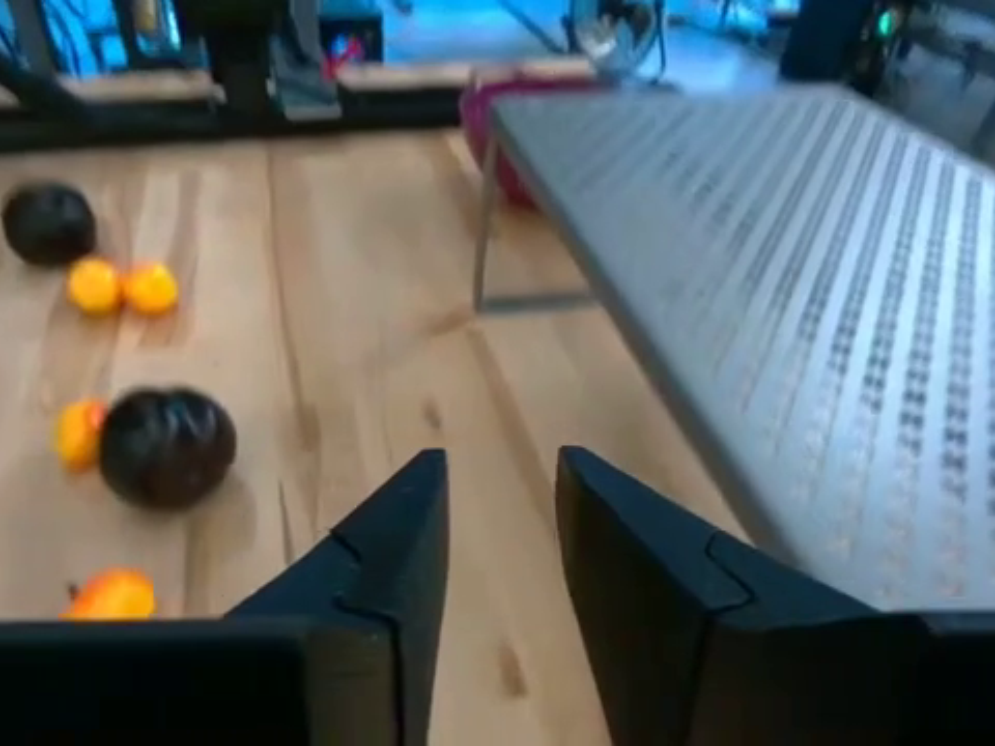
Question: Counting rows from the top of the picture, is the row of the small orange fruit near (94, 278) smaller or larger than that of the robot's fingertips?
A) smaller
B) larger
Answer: A

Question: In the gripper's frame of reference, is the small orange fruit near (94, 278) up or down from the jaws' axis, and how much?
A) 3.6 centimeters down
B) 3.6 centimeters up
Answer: A

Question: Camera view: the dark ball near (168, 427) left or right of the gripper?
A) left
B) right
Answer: A

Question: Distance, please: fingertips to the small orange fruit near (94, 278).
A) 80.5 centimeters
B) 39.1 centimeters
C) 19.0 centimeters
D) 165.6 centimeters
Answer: B

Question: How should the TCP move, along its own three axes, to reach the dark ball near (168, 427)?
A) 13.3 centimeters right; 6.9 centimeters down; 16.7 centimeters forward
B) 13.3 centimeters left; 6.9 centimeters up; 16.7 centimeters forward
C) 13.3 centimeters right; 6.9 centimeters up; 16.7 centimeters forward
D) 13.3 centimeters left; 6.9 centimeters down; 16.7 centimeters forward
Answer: D

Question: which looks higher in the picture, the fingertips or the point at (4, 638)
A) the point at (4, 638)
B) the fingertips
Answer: B

